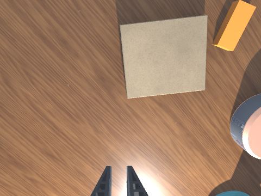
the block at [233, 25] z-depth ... 21.1 cm
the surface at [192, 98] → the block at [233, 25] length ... 9.7 cm
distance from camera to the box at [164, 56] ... 20.8 cm
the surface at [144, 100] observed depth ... 24.4 cm
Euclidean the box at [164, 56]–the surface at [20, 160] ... 25.1 cm
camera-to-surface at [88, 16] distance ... 20.8 cm
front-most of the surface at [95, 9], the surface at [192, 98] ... The surface at [95, 9]
